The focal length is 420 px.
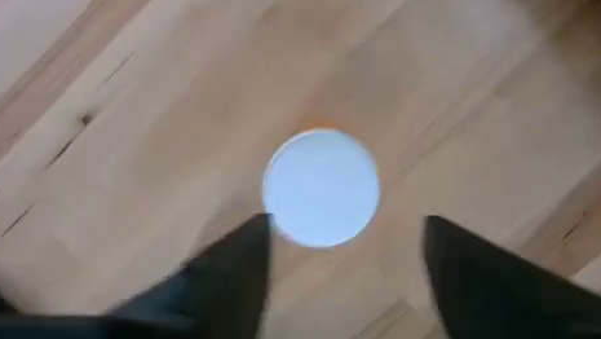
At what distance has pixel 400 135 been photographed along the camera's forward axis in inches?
8.70

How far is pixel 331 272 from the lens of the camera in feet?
0.79

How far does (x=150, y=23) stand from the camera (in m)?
0.21

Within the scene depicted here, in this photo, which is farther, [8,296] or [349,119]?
[8,296]

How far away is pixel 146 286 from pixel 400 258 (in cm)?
14.7

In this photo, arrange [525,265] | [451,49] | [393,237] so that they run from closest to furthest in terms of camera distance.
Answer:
[525,265] → [451,49] → [393,237]

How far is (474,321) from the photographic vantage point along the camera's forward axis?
0.08 metres

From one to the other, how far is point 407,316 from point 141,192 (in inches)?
6.61

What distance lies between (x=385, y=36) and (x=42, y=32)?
0.578ft

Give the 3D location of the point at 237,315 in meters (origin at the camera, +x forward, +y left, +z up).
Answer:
(0.074, 0.011, -0.025)

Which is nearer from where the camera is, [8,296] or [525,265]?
[525,265]

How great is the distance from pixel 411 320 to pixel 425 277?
28 millimetres

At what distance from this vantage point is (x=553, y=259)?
0.23m

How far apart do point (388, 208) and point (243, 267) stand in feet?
0.54

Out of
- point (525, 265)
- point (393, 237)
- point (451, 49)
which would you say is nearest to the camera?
point (525, 265)

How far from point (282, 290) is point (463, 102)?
0.475ft

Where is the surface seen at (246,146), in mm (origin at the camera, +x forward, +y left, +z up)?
(226, 29, 12)

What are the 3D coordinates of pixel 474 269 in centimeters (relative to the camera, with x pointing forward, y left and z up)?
(7.8, -3.3, -1.9)

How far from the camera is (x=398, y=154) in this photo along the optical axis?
0.22 metres

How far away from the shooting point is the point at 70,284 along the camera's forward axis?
0.25 metres

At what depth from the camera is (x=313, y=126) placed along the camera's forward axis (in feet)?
0.73

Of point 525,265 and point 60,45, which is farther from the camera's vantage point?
point 60,45

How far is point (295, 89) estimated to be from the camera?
0.22m
